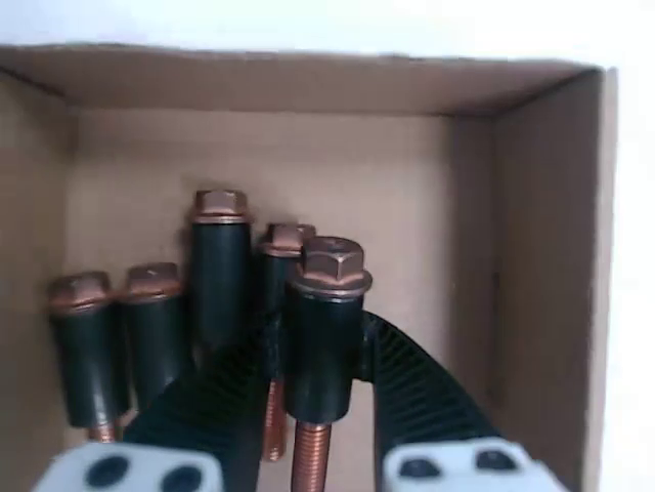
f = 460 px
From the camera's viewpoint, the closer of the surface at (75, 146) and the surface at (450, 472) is the surface at (450, 472).
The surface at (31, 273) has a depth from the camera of 14 centimetres.
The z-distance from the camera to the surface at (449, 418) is 9 centimetres.
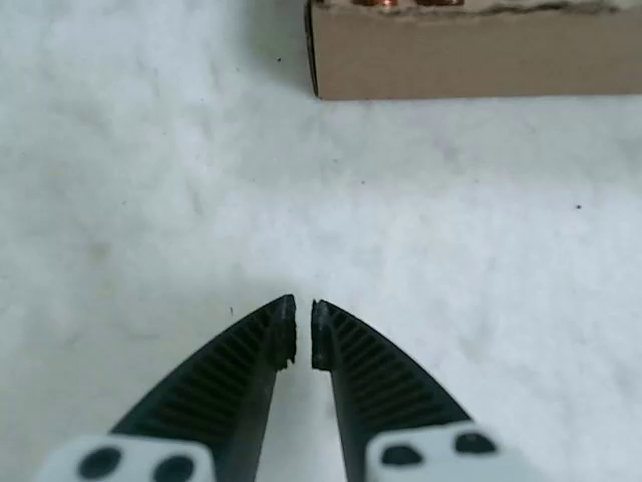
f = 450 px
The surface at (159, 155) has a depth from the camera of 15 centimetres.
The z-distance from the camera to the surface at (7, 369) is 14 centimetres.
